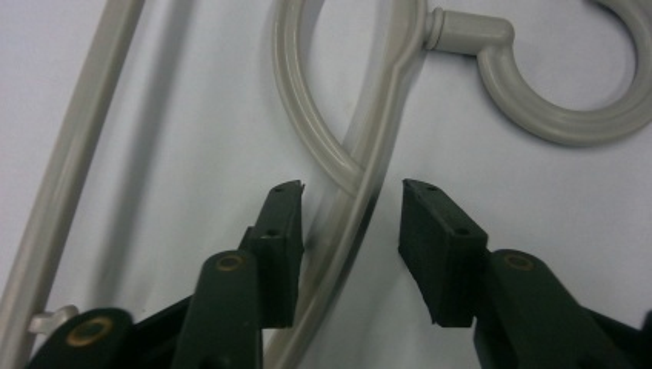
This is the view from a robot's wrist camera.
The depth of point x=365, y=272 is 113 mm.
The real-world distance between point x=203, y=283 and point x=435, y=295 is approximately 49 mm.
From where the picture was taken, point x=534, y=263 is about 66 mm away.
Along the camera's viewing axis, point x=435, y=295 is 73 mm out.
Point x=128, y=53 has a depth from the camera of 134 mm.
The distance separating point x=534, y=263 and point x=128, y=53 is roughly 155 mm.
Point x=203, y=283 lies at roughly 61 mm from the camera.
